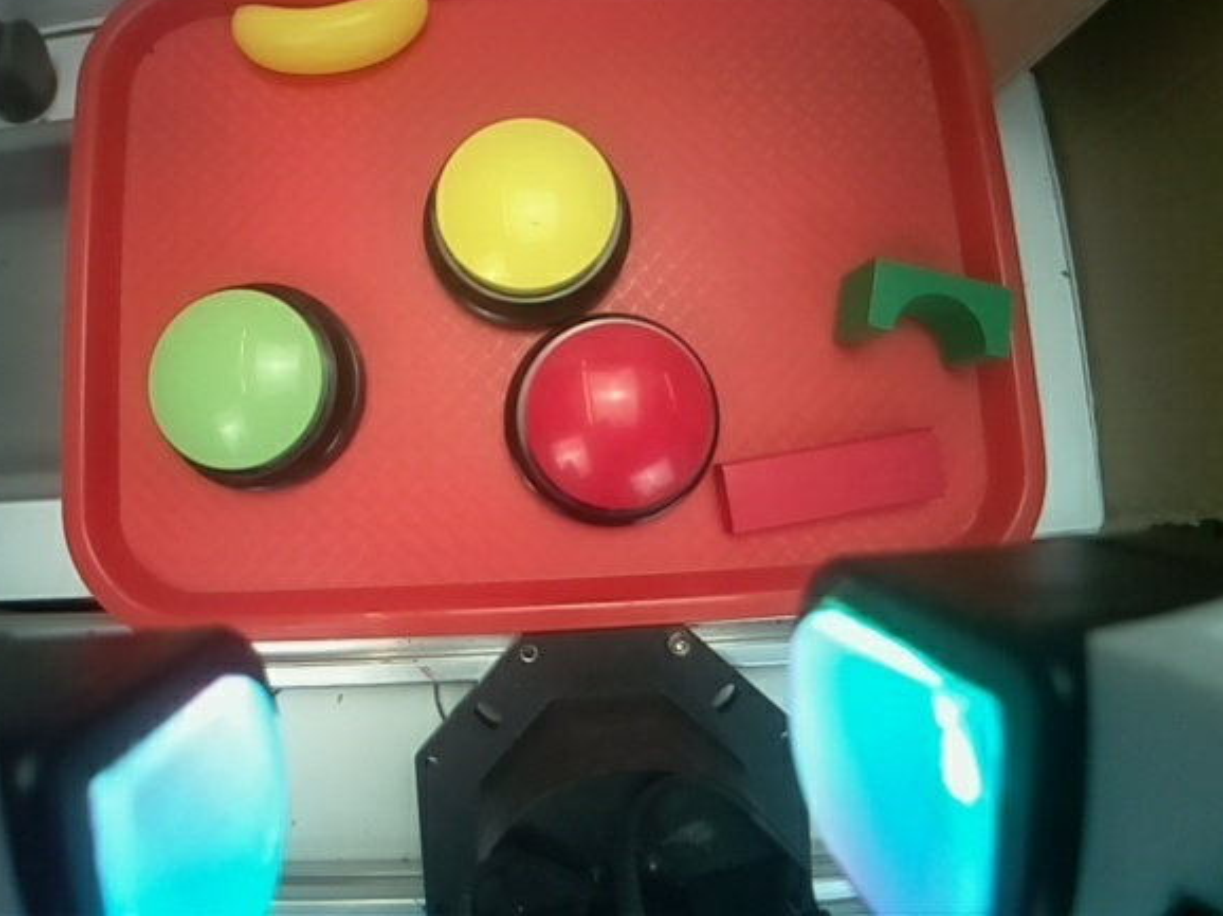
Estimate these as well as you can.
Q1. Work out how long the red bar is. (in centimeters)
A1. 9.6 centimetres

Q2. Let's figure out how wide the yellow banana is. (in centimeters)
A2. 2.8 centimetres

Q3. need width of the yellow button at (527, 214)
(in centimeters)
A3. 7.1 centimetres

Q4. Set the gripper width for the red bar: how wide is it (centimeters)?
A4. 3.0 centimetres

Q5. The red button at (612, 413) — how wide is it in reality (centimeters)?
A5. 7.9 centimetres

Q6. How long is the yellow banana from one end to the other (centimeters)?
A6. 8.5 centimetres

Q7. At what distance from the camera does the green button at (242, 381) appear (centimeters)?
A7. 25.2 centimetres

